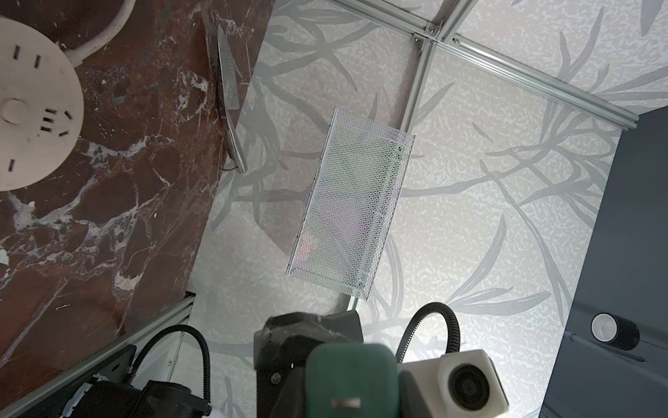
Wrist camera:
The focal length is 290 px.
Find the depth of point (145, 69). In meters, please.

0.351 m

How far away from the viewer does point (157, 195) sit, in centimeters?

44.7 cm

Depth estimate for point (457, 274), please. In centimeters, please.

72.4 cm

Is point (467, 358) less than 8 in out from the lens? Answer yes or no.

yes

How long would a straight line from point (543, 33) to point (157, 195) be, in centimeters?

79.0 cm

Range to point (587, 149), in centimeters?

73.2 cm

